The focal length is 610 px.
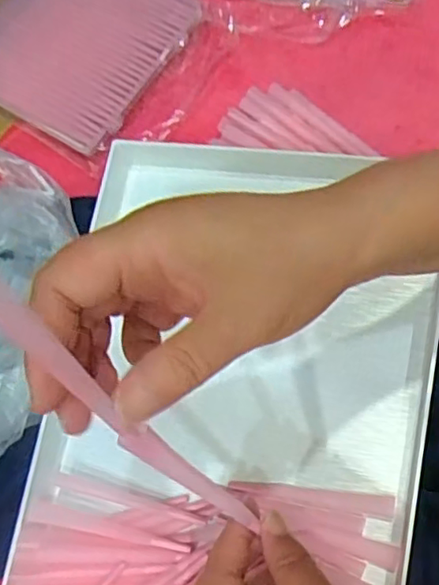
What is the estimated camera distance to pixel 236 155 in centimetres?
46.3

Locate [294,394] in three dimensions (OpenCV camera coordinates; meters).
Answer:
(0.051, 0.069, 0.401)

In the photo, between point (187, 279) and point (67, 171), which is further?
point (67, 171)

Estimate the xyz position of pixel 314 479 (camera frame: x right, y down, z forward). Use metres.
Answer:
(0.062, 0.123, 0.381)

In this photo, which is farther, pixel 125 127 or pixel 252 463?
pixel 125 127

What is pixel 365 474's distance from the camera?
14.74 inches

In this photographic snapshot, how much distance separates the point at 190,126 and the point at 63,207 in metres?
0.232

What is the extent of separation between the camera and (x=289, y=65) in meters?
0.688

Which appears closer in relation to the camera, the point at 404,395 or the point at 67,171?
the point at 404,395

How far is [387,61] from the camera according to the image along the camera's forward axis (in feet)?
2.228

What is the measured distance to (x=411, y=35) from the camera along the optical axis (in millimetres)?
688

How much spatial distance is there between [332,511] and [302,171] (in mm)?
242

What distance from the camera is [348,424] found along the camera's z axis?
387 mm

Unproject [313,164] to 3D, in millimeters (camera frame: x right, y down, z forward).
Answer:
(69, -88, 447)

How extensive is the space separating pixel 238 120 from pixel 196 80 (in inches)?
3.07

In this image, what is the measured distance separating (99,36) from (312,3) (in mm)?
222

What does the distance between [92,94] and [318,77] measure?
9.11 inches

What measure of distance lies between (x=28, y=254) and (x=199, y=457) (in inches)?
8.42

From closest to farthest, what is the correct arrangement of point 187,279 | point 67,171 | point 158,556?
1. point 187,279
2. point 158,556
3. point 67,171

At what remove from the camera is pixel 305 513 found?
0.368 metres

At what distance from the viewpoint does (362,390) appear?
39.3cm

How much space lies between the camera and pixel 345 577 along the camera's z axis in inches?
13.85

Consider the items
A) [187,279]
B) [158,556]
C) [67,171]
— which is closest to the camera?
[187,279]
